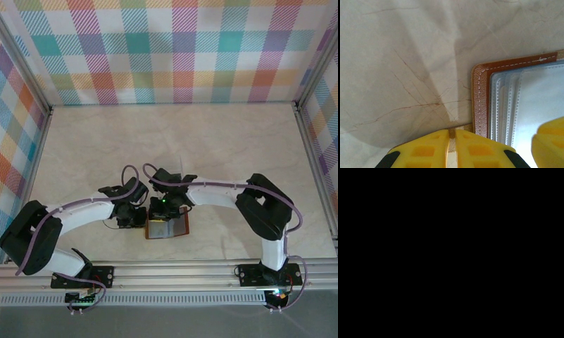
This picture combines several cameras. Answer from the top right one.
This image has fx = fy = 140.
> wrist view, how much up or down to line the jaws with the thin tan strip located at x=452, y=134 (millimetres)? Roughly is fine.
1mm up
